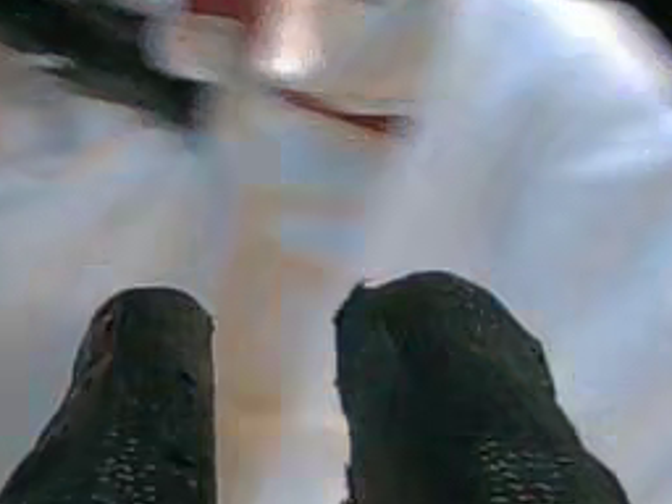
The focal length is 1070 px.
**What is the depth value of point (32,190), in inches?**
Approximately 10.0 inches.

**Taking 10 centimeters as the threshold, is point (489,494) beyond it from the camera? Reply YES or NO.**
NO

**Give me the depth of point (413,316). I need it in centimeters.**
8.8 centimeters, roughly.

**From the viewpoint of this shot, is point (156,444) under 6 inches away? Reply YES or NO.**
YES

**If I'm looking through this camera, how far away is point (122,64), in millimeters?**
Around 228 millimeters.

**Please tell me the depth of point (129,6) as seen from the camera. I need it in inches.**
Roughly 8.7 inches.

